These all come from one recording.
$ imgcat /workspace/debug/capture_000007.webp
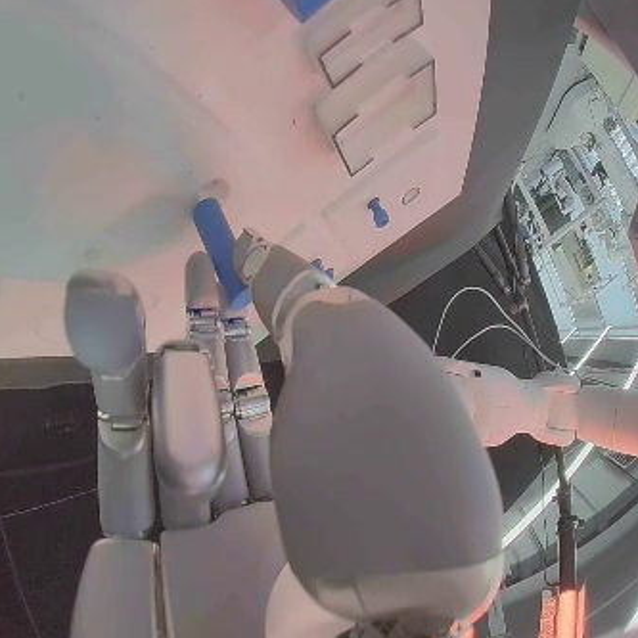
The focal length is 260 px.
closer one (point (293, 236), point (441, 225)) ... Point (293, 236)
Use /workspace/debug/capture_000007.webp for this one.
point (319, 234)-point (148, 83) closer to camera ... Point (148, 83)
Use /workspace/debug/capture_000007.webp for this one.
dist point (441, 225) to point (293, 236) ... 28 cm
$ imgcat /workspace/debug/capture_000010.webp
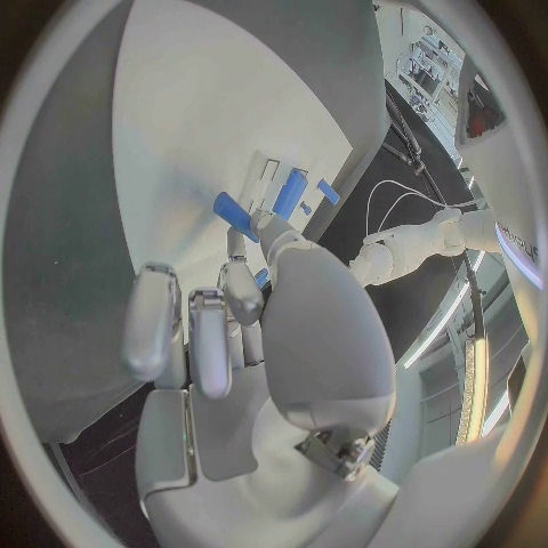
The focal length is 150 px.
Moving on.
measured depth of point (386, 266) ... 32 cm
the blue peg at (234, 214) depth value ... 13 cm
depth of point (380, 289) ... 86 cm
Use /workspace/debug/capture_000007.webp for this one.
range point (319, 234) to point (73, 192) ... 19 cm
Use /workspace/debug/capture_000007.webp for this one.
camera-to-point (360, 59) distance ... 10 cm
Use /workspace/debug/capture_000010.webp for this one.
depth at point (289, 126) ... 12 cm
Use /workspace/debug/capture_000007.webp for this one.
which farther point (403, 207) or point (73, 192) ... Point (403, 207)
